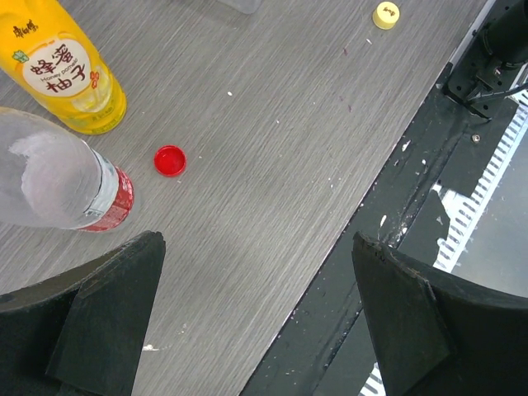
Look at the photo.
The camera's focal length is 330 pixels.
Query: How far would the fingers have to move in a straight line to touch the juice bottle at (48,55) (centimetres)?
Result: About 19.4 centimetres.
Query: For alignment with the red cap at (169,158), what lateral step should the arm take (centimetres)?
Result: 9.4 centimetres to the left to line up with the red cap at (169,158).
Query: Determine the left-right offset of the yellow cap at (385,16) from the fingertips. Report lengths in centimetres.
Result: Maybe 15.3 centimetres to the right.
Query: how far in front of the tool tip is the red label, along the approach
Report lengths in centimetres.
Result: Roughly 8.0 centimetres ahead of the tips.
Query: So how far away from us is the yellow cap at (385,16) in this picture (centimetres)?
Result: 39.0 centimetres from the camera.
